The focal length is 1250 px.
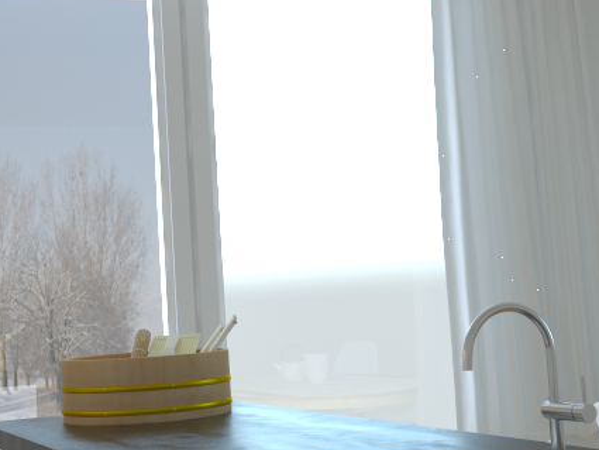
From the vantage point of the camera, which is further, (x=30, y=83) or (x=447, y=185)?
(x=447, y=185)

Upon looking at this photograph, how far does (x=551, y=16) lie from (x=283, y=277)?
150cm

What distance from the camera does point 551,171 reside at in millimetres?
4785

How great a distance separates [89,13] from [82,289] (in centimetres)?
94

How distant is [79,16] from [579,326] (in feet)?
7.14

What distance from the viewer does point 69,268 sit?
4162 mm

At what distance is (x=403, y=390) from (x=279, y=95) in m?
1.18

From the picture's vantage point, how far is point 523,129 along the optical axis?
15.5ft

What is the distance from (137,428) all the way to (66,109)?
1.90 meters

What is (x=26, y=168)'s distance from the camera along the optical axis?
4.13 meters

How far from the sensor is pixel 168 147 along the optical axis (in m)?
4.30

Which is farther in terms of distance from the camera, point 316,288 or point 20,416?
point 316,288

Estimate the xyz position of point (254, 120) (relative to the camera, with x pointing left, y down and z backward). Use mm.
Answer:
(162, -375, -4473)

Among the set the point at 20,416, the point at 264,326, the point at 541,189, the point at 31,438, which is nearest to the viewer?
the point at 31,438

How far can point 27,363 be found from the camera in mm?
4080

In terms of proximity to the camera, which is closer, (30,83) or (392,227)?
(30,83)

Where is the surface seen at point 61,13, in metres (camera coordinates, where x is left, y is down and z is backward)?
(0.81, -0.72, -4.22)

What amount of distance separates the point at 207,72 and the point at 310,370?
44.2 inches

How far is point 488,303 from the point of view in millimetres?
4580

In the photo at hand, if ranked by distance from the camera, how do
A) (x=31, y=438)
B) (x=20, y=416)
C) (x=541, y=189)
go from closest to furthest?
(x=31, y=438) → (x=20, y=416) → (x=541, y=189)

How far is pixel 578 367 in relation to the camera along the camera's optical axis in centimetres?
473

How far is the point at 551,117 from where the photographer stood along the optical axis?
15.7ft

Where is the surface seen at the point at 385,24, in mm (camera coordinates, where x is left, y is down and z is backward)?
(-327, -763, -4725)
